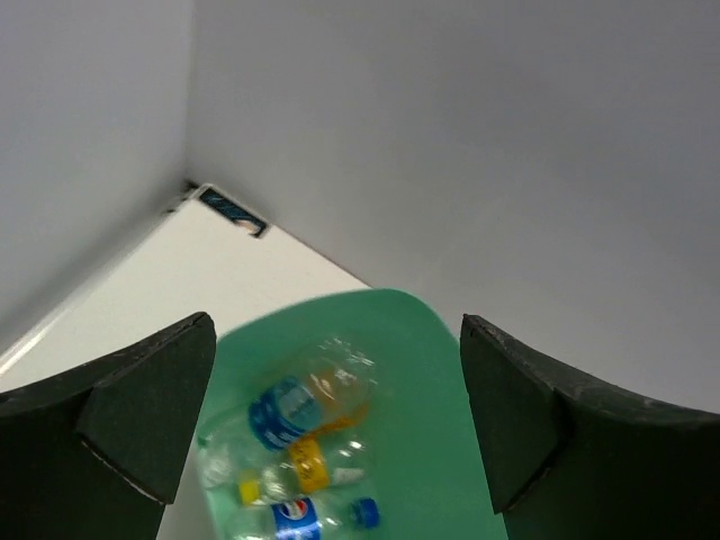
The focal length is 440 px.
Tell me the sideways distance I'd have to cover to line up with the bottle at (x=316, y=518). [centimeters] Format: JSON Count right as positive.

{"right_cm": -3.2}

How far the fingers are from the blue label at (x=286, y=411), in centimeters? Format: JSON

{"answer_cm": 26.8}

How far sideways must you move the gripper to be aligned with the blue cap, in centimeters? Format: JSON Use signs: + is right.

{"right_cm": 2.1}

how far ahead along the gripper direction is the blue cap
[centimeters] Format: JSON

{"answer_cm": 2.1}

